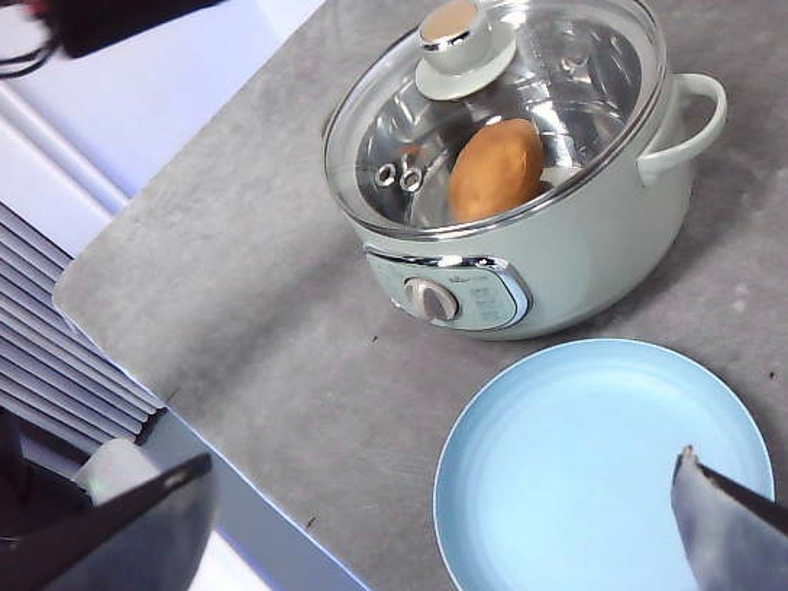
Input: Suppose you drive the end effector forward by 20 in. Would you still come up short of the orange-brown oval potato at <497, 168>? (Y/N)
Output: N
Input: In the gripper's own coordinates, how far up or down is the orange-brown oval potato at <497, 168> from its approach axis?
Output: up 1 in
